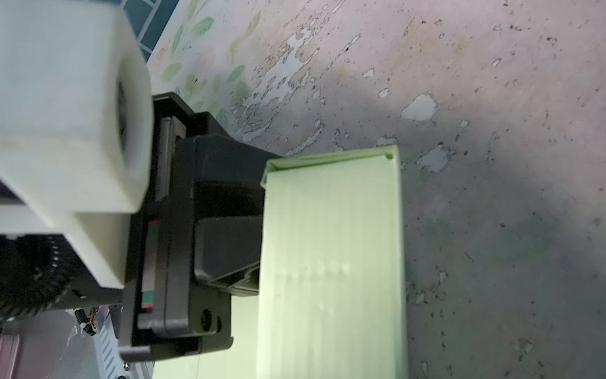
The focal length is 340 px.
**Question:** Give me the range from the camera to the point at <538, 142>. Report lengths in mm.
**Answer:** 162mm

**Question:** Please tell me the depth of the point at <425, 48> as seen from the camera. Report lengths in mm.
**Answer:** 224mm

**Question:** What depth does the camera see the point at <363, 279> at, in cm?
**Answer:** 8.7cm

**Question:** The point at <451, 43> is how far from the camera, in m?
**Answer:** 0.212m

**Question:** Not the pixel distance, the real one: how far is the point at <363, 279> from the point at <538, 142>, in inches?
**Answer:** 5.3in

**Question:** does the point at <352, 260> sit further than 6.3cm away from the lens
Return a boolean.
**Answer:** true

